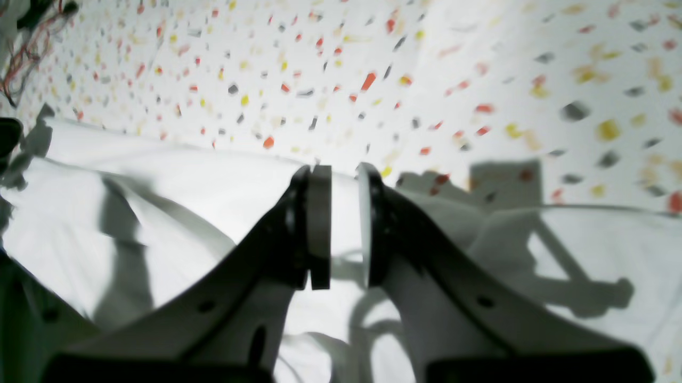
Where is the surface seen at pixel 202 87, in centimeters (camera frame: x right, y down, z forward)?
(-15.7, -11.8, 32.8)

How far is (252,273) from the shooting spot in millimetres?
67

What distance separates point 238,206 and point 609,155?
0.965 feet

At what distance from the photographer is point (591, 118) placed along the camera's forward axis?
206mm

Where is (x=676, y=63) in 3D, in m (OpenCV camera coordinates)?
(0.231, -0.089, 0.196)

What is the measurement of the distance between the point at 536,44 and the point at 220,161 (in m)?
0.296

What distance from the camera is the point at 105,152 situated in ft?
1.136

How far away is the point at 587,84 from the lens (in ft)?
0.693

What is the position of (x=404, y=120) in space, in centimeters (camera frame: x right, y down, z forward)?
(5.4, -6.2, 25.2)

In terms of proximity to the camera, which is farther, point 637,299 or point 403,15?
point 403,15

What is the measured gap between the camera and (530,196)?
210 mm

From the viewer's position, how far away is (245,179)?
0.280 metres

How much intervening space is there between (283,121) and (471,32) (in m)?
0.186

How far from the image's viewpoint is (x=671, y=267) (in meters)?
0.175

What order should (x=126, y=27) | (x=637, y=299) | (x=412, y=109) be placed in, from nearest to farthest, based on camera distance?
(x=637, y=299) → (x=412, y=109) → (x=126, y=27)

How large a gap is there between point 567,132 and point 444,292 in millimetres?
216

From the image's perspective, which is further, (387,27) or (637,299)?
(387,27)

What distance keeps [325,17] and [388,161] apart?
0.561ft

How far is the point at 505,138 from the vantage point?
0.733 ft

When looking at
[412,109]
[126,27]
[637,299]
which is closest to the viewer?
[637,299]

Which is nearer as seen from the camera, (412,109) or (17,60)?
(412,109)

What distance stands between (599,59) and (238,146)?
31.1cm

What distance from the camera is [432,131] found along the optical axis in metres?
0.243
